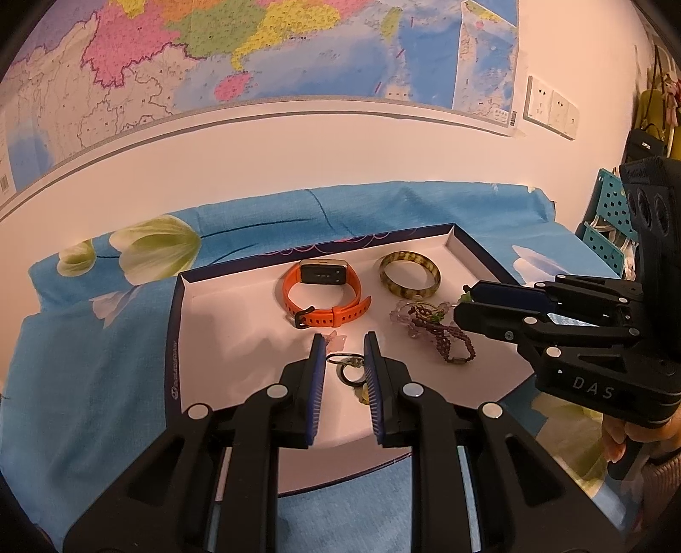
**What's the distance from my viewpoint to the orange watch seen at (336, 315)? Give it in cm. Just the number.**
20

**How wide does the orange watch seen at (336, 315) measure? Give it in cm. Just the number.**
7

